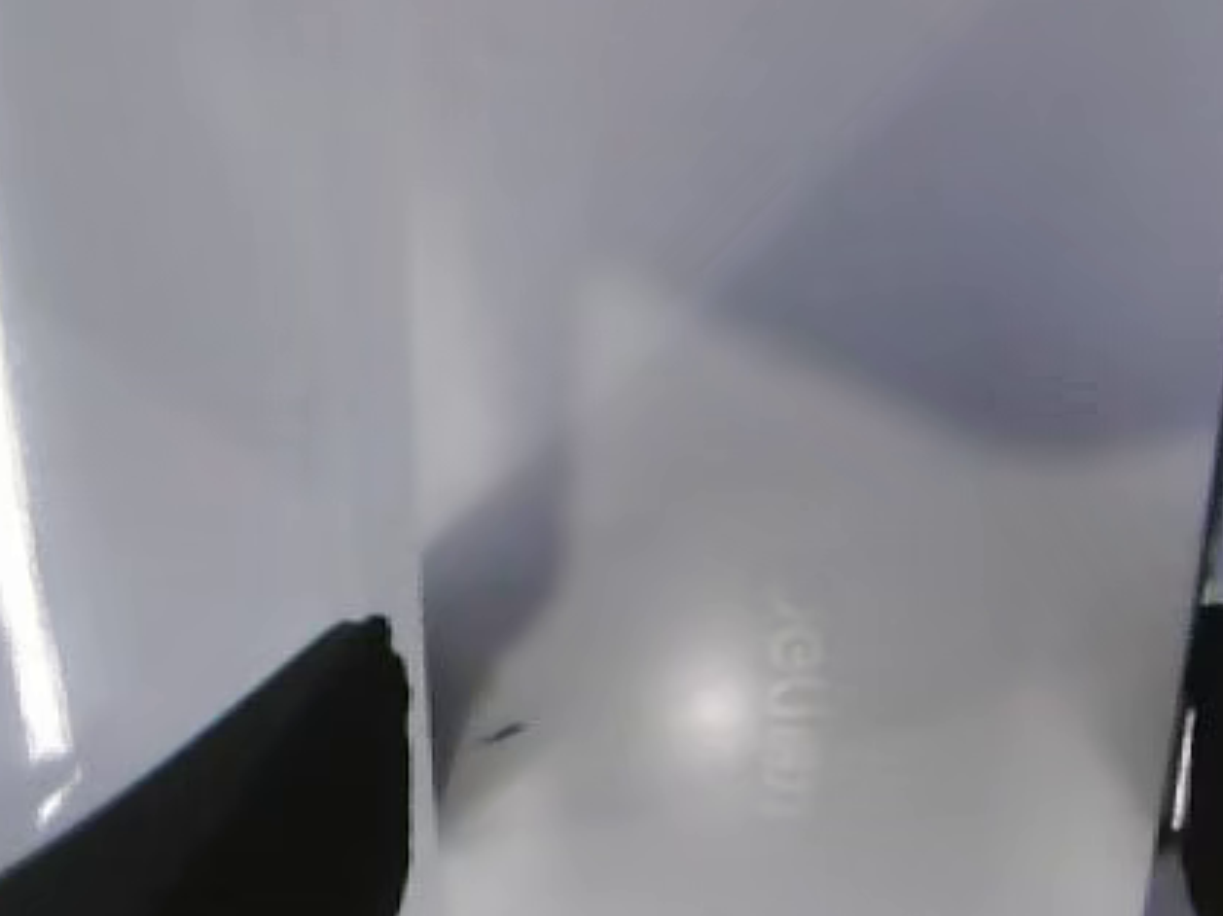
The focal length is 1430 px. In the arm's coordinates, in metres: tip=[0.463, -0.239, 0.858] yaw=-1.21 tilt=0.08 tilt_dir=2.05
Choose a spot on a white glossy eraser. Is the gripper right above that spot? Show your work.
White glossy eraser: at (827, 433)
Going straight down, the gripper lands at: (790, 705)
Error right in the image ≈ 0.002 m
Error up in the image ≈ 0.026 m
Image right, in the arm's axes = (cos(yaw), sin(yaw)) = (cos(-1.21), sin(-1.21)) = (0.353, -0.936)
Image up, in the arm's axes = (-sin(yaw), cos(yaw)) = (0.936, 0.353)
Move = error right · image right + error up · image up = 0.002 · (0.353, -0.936) + 0.026 · (0.936, 0.353) = (0.025, 0.007) m
Goal = tip + move = (0.463, -0.239) + (0.025, 0.007) = (0.488, -0.232) m
Length of the move = √(0.025² + 0.007²) = 0.026 m
Lined up (within 0.02 m)? 0.026 ≥ 0.02, so no
